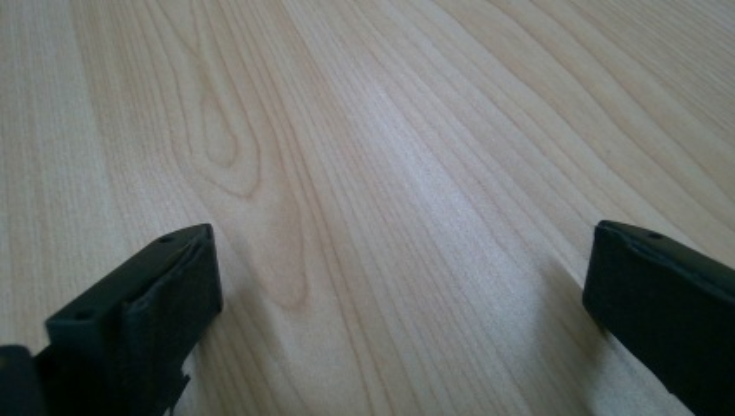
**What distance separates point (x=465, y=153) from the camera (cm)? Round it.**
12 centimetres

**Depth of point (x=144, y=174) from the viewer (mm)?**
113 millimetres

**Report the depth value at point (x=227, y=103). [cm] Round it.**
13 centimetres

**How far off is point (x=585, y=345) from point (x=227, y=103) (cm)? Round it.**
13 centimetres

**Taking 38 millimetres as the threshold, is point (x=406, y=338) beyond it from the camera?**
Yes

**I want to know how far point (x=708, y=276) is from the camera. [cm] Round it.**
6 centimetres

